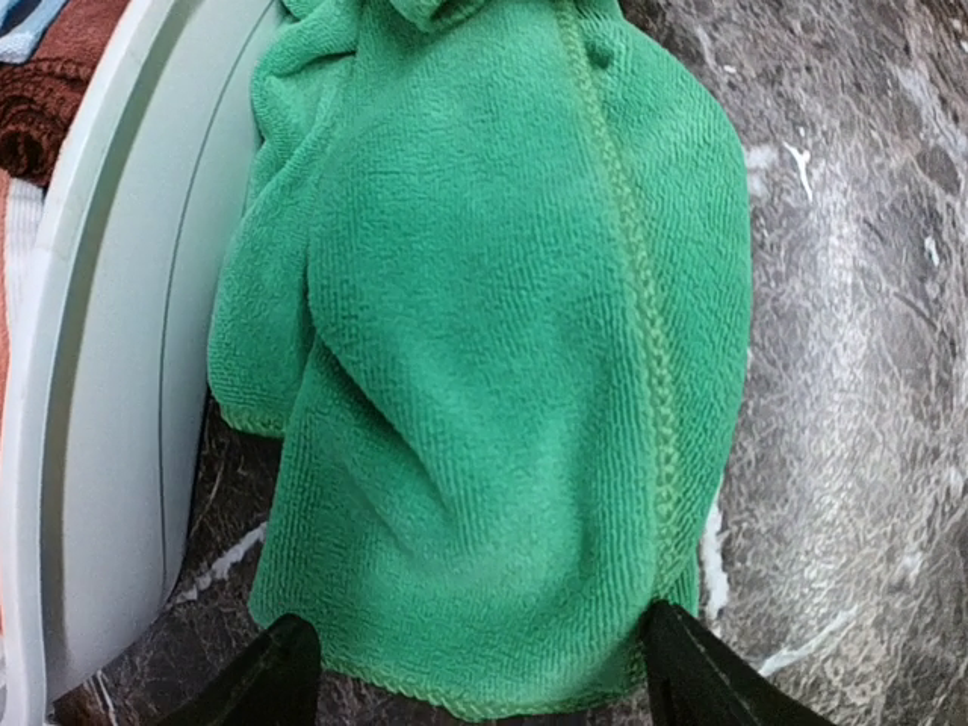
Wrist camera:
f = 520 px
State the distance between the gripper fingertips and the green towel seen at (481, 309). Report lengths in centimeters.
7 cm

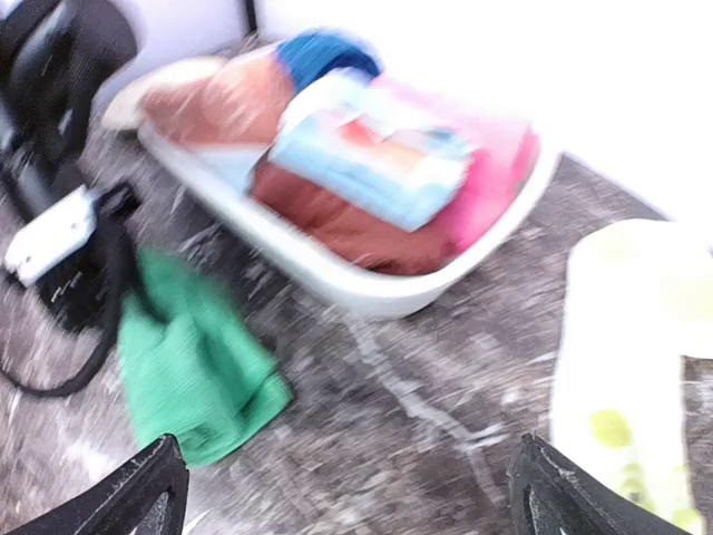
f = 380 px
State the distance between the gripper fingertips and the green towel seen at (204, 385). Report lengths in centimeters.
13 cm

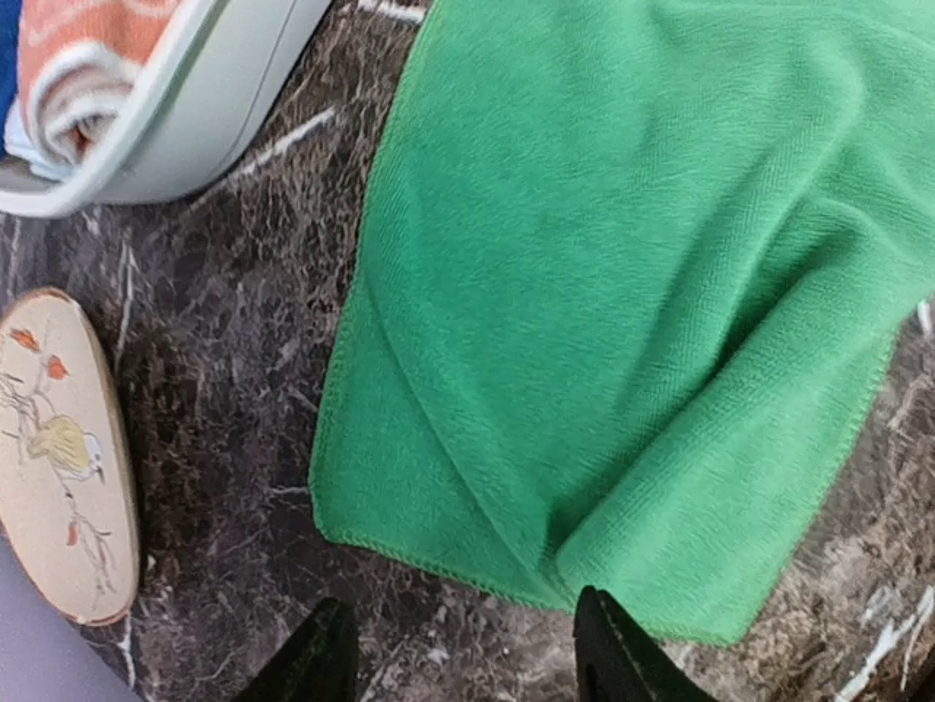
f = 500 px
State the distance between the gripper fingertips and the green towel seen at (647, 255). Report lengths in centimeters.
12 cm

